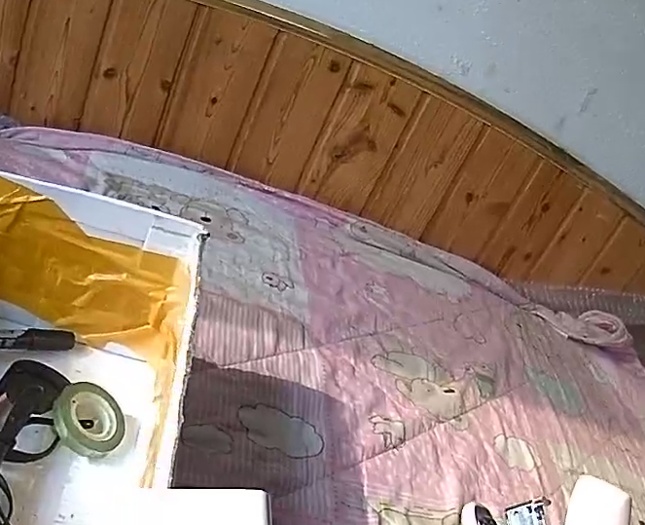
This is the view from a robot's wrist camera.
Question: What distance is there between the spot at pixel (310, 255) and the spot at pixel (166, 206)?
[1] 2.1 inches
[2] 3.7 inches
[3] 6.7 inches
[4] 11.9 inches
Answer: [3] 6.7 inches

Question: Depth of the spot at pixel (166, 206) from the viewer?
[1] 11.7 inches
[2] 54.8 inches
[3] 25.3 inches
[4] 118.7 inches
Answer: [3] 25.3 inches

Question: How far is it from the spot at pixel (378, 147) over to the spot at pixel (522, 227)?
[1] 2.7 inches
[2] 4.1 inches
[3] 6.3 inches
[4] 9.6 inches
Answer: [4] 9.6 inches

